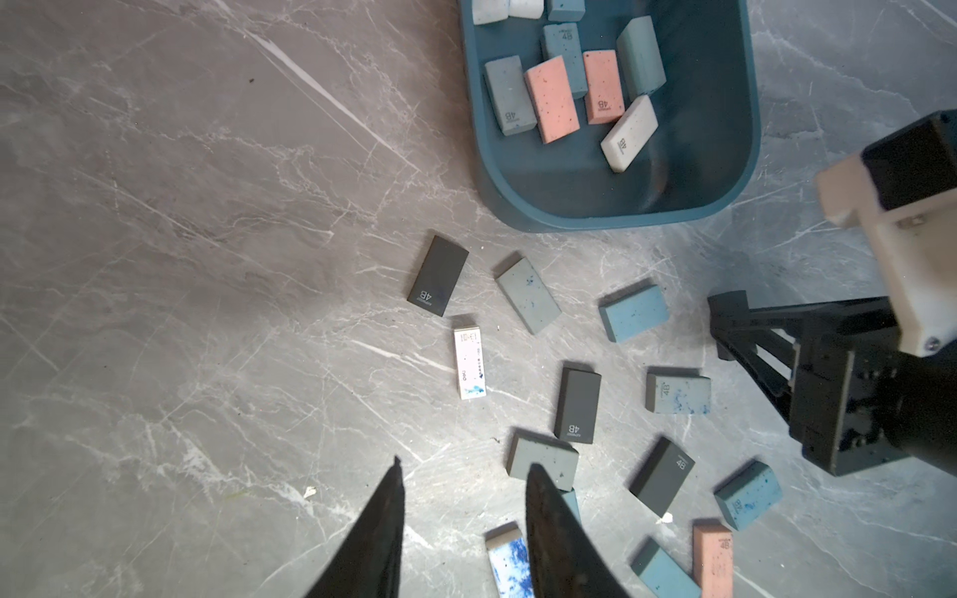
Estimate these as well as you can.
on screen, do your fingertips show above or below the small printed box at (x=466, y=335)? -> below
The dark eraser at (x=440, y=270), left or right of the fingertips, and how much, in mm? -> left by 18
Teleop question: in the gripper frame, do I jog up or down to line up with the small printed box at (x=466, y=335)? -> down
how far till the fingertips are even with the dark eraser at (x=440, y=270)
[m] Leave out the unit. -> 0.137
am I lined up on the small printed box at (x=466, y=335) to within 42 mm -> yes
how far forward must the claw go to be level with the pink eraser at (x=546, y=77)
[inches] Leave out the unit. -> 7.6
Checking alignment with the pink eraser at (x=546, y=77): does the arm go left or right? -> right
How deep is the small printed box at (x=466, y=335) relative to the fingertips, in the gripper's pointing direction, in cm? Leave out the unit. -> 11.8
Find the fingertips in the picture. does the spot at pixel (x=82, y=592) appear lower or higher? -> lower
